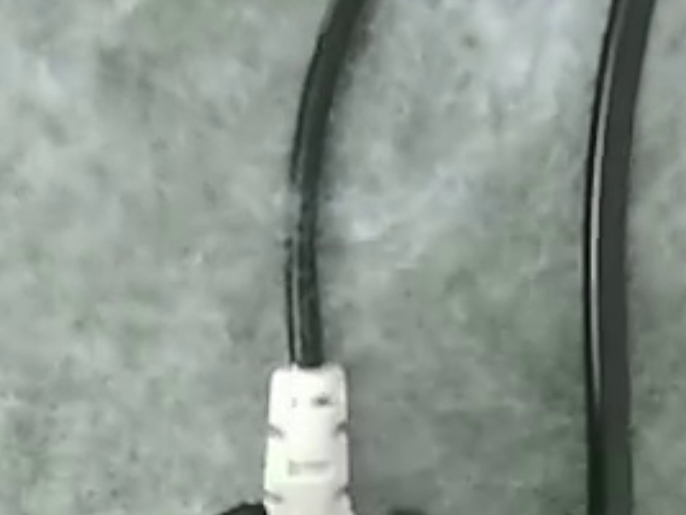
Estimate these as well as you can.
- Checking: how far is pixel 392,354 from my camera right now (mm)?
- 140mm
- Distance of pixel 464,498 from the lens (mm)?
- 145mm
- How much distance separates the camera from pixel 300,400 (mm)?
- 135mm
